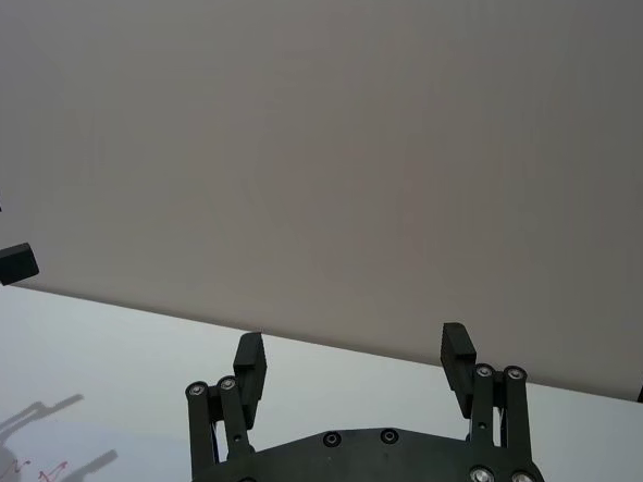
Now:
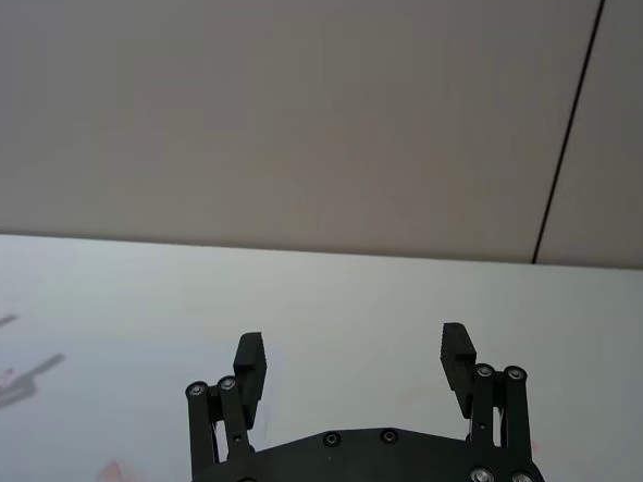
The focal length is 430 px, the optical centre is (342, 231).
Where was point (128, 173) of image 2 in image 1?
[203, 257]
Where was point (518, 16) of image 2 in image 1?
[633, 131]
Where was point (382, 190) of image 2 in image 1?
[462, 301]
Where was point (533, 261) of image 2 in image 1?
[639, 400]
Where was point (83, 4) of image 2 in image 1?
[181, 103]
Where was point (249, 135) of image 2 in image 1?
[324, 232]
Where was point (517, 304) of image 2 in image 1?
[623, 459]
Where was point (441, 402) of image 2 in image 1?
out of view
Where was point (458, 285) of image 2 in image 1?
[546, 422]
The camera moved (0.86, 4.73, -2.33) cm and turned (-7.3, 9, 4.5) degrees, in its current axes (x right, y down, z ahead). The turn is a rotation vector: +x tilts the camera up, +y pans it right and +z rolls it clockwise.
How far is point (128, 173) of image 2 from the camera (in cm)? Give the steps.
Same point in image 1: (203, 257)
Lens distortion: small
Without the rotation = (203, 257) rotated by (7.3, -9, -4.5) degrees = (124, 216)
Disparity in y = 216 - 173 = 43 px
Pixels from centre = 216 - 231 = -15 px
Depth = (focal length · move down - pixels from centre · move ahead) / disparity = (430 · 4.73 - (-15) · (-2.33)) / 43 = (2033.9 - 34.95) / 43 = 1998.95 / 43 = 46.5 cm
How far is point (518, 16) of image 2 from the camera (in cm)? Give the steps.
Same point in image 1: (633, 131)
Lens distortion: small
Without the rotation = (633, 131) rotated by (7.3, -9, -4.5) degrees = (542, 63)
Disparity in y = 63 - 16 = 47 px
Pixels from centre = 63 - 231 = -168 px
Depth = (focal length · move down - pixels from centre · move ahead) / disparity = (430 · 4.73 - (-168) · (-2.33)) / 47 = (2033.9 - 391.44) / 47 = 1642.46 / 47 = 34.9 cm
